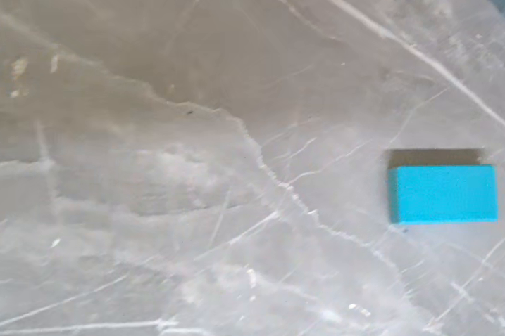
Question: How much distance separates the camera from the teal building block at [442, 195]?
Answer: roughly 262 millimeters

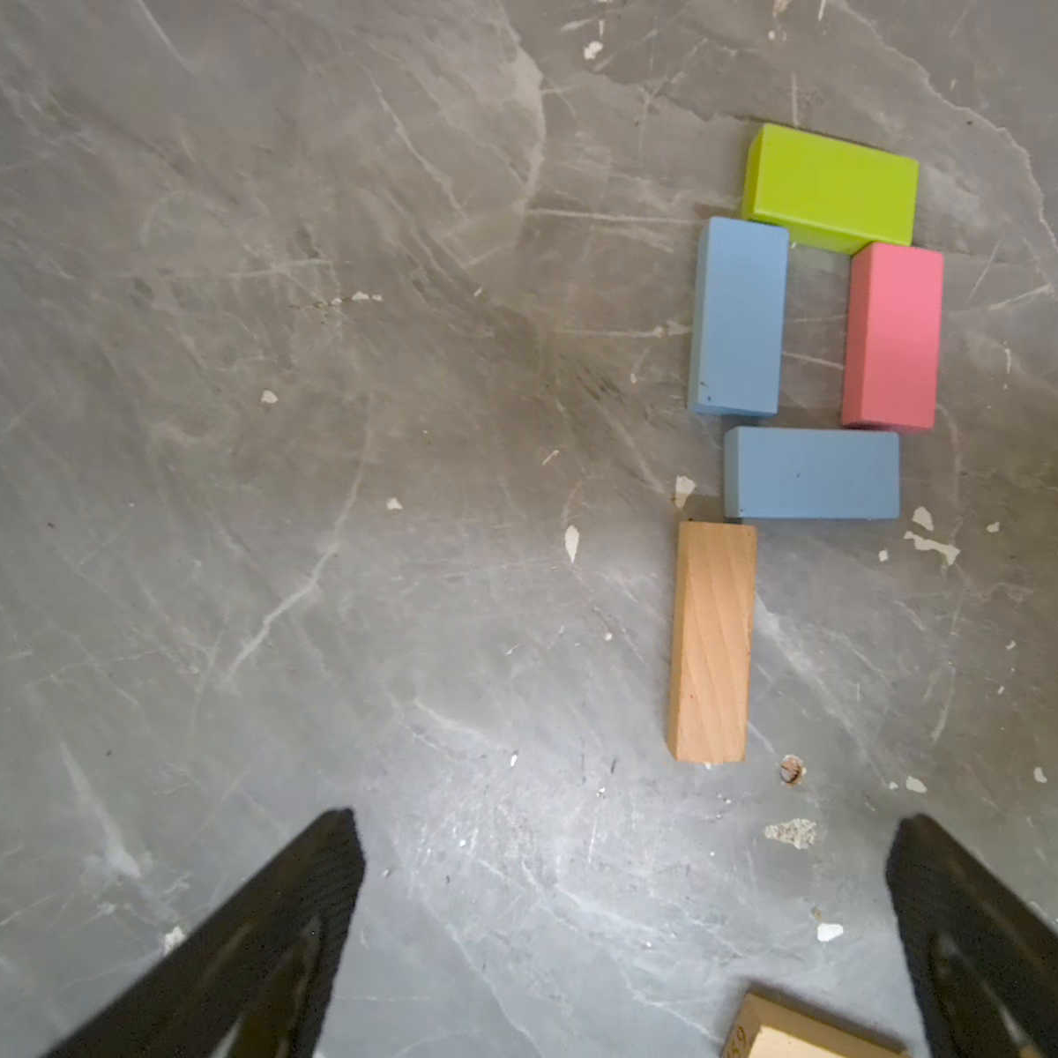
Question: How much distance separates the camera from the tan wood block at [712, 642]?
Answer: roughly 199 millimeters

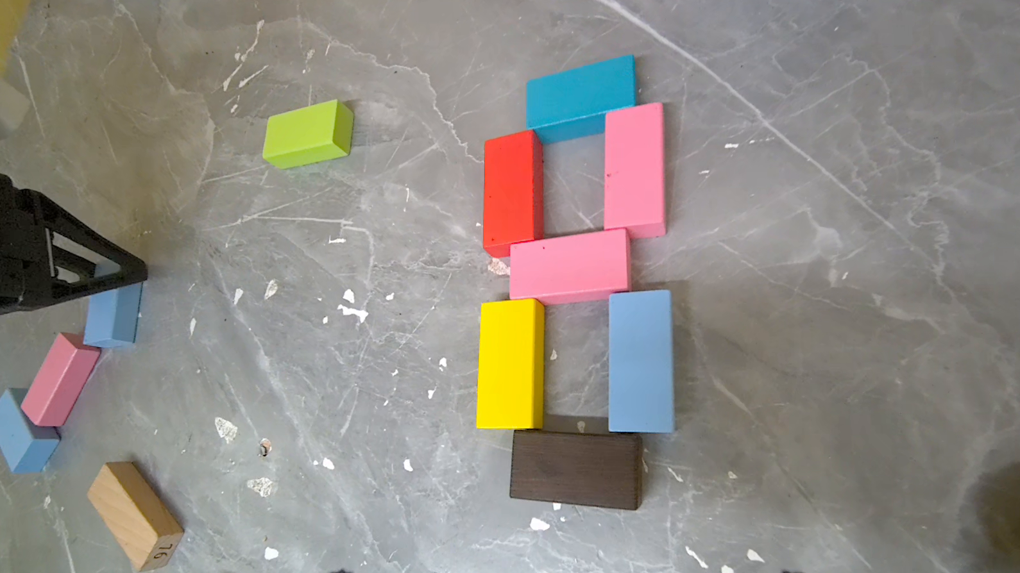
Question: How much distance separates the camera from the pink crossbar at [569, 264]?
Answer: roughly 213 millimeters

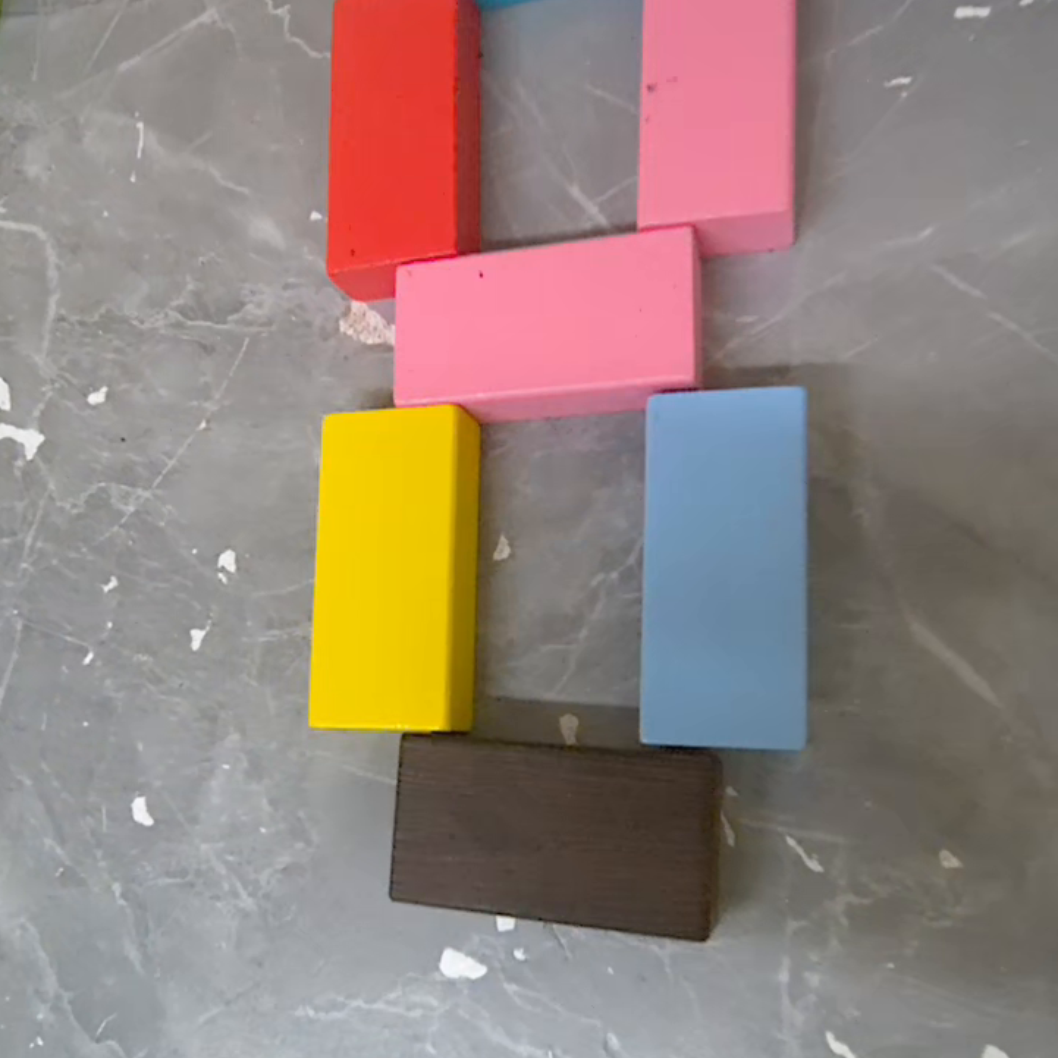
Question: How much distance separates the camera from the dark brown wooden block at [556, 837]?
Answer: roughly 178 millimeters

